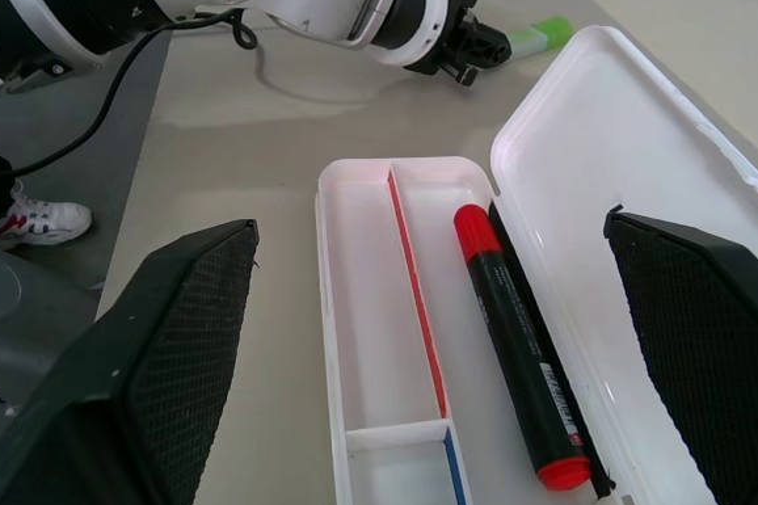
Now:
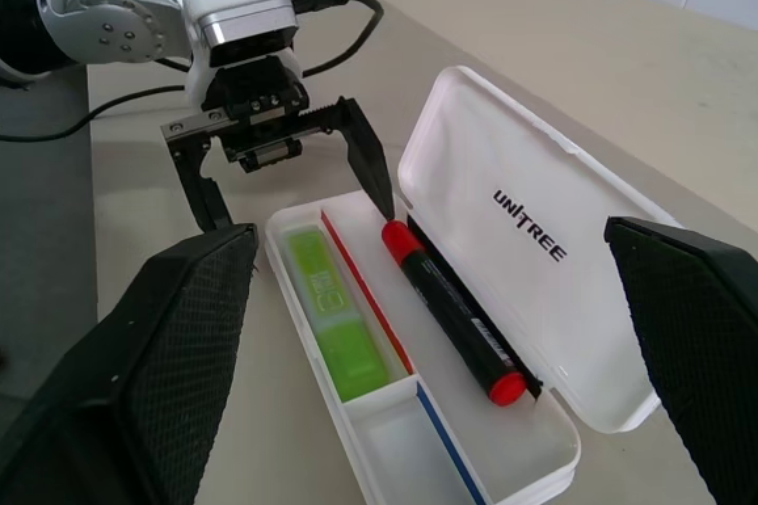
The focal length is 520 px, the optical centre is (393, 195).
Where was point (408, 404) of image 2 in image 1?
[431, 448]
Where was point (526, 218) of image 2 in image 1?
hidden
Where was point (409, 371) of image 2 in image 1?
[442, 410]
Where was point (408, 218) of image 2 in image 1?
[491, 206]
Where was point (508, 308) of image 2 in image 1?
[591, 362]
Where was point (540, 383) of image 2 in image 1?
[612, 484]
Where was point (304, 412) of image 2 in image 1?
[304, 417]
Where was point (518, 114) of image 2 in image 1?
[679, 109]
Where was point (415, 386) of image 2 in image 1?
[443, 431]
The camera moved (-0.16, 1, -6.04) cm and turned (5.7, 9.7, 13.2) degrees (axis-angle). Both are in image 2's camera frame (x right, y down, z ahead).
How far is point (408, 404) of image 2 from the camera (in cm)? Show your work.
Match in image 1: (431, 448)
Lens distortion: small
With the camera's turn undone = (431, 448) rotated by (-5.7, -9.7, -13.2) degrees = (409, 507)
Disparity in y = 507 - 404 = 103 px
Pixels from centre = 507 - 195 = 312 px
Depth = (focal length * move down - pixels from centre * move ahead) / disparity = (520 * 1 - 312 * (-6.04)) / 103 = (520 - (-1884.48)) / 103 = 2404.48 / 103 = 23.3 cm
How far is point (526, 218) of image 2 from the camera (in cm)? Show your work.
Match in image 1: hidden, so can't triangulate
Depth by eye ~ 24.9 cm
